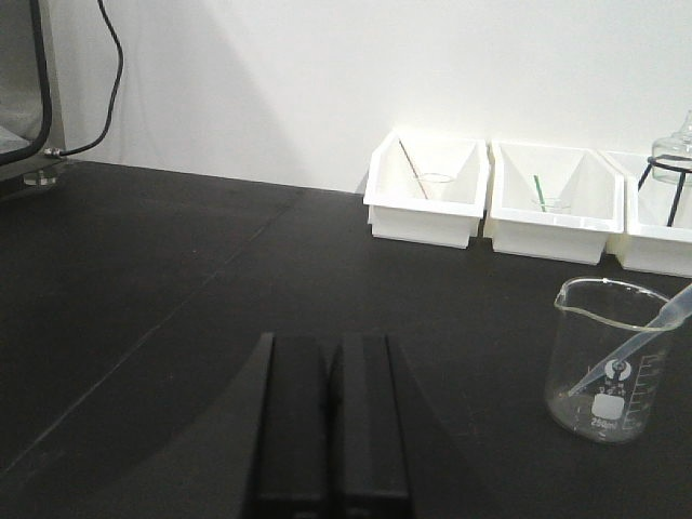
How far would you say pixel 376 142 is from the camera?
903mm

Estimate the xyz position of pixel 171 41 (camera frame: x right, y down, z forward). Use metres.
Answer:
(-0.276, -0.329, 0.915)

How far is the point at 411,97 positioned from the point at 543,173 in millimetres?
242

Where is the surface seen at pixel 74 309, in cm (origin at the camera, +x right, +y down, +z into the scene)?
(-24.6, 7.0, 50.9)

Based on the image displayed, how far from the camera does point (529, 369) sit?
0.46m

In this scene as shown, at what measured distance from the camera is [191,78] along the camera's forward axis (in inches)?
36.57

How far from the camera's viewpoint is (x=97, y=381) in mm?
412

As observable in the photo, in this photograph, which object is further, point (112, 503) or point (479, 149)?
point (479, 149)

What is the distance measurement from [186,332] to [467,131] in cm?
58.1

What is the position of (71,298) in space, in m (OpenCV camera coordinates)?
(-0.258, 0.063, 0.530)

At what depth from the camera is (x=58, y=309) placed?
1.665ft

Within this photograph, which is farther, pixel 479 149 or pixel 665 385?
pixel 479 149

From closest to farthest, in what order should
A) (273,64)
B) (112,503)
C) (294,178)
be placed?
(112,503) → (273,64) → (294,178)

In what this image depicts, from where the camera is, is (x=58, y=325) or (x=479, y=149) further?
(x=479, y=149)

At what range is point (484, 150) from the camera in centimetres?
79.1

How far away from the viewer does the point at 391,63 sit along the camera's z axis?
0.86m

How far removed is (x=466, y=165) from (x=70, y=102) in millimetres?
711

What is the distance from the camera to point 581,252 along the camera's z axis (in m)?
0.69

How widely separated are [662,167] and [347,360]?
0.72 metres

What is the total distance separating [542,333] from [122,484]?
1.666 feet

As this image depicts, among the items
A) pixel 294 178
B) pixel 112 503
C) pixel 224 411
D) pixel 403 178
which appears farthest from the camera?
pixel 294 178

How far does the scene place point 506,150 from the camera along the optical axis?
85.8 cm

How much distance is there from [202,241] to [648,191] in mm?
585
